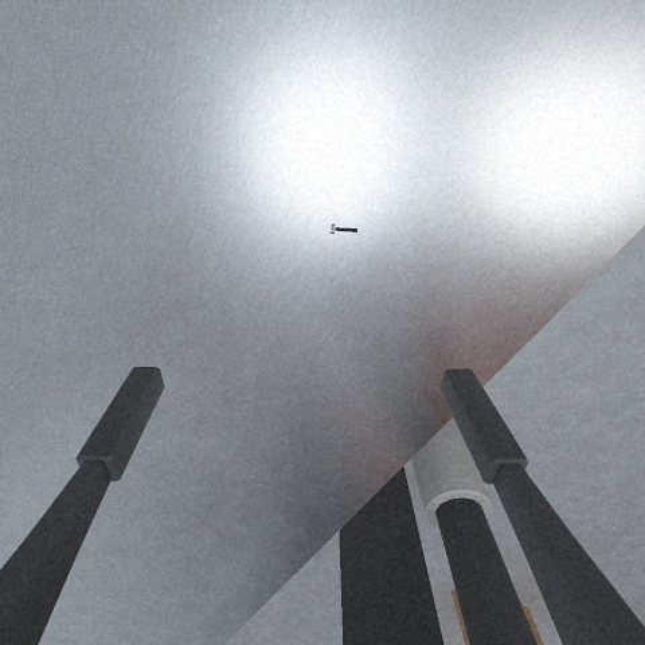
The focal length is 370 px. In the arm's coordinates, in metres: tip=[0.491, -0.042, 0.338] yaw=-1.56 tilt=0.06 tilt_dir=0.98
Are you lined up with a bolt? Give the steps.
Bolt: at (339, 229)
Going straight down, the gripper lands at: (317, 196)
Gap right in the picture ≈ 0.022 m
Gap up in the picture ≈ -0.028 m
Picture right, in the arm's axes = (cos(yaw), sin(yaw)) = (cos(-1.56), sin(-1.56)) = (0.011, -1.000)
Picture up, in the arm's axes = (-sin(yaw), cos(yaw)) = (1.000, 0.011)
Move = gap right * picture right + gap up * picture up = 0.022 * (0.011, -1.000) + (-0.028) * (1.000, 0.011) = (-0.028, -0.022) m
Target = tip + move = (0.491, -0.042) + (-0.028, -0.022) = (0.463, -0.064) m
Distance to move = sqrt((-0.028)^2 + (-0.022)^2) = 0.036 m
Lined up (within 0.02 m)? 0.036 >= 0.02, so no
